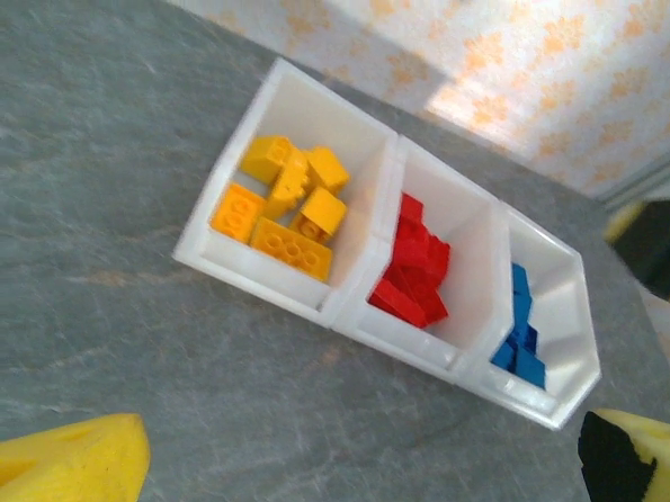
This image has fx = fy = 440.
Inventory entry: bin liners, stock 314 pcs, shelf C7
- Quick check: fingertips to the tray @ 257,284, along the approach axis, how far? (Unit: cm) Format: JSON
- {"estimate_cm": 19.9}
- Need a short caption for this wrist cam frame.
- Toy bricks sorted into white bins
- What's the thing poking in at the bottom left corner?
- It's a yellow fingertip, most likely part of the gripper.
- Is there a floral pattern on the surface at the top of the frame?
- Yes, it has an orange floral pattern on a pale background.
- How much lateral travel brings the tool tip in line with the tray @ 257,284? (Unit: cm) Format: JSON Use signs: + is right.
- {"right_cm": -7.1}
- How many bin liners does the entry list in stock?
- 314 pcs
